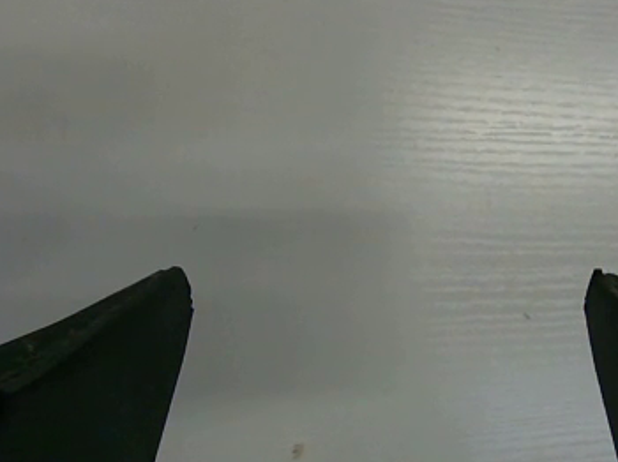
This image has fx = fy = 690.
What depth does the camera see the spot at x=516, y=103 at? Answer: Roughly 26.1 cm.
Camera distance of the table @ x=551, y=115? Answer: The table @ x=551, y=115 sits about 26.1 cm away.
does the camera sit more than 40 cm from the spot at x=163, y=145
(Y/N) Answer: N
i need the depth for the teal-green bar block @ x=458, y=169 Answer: The camera can't see the teal-green bar block from here.
